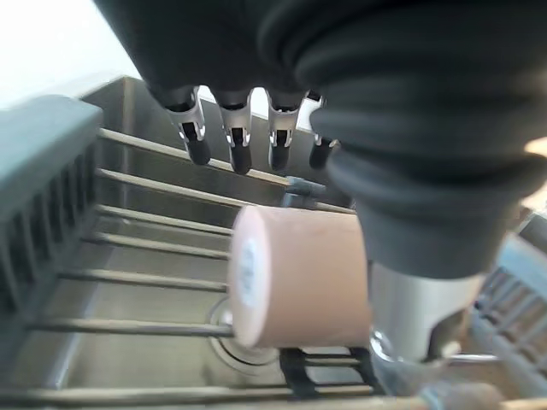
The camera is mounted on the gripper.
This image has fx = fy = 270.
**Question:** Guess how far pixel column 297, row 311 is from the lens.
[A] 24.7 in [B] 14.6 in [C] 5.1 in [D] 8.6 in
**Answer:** [C] 5.1 in

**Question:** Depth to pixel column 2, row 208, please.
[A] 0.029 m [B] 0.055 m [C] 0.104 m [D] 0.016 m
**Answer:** [C] 0.104 m

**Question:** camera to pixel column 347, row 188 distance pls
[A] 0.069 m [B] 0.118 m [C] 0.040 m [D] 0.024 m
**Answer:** [A] 0.069 m

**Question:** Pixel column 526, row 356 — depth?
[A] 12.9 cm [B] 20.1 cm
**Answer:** [B] 20.1 cm

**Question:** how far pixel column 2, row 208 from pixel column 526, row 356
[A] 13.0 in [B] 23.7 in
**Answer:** [A] 13.0 in

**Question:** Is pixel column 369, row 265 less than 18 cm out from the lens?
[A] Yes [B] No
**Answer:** [A] Yes

